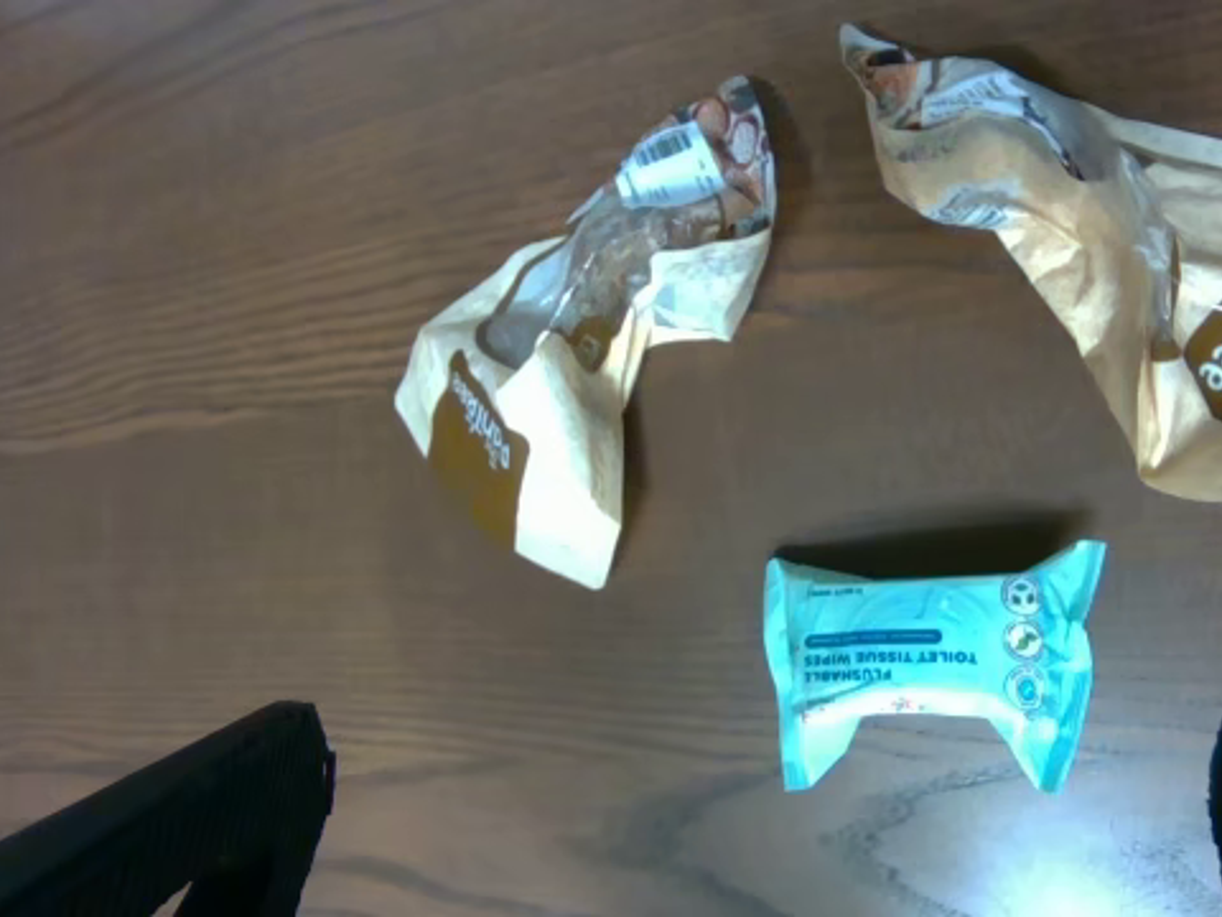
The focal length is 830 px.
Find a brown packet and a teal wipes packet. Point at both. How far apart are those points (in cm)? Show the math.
Brown packet: at (630, 284), depth: about 33.1 cm
Teal wipes packet: at (953, 648), depth: about 27.9 cm
Gap across the image: about 17.6 cm
Depth gap = 33.1 - 27.9 = 5.2 cm
Total distance = sqrt(gap across the image^2 + depth gap^2) = sqrt(17.6^2 + 5.2^2) = 18.4 cm
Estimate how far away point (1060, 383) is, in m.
0.314
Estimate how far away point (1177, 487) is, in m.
0.243
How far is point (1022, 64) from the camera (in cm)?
32.4
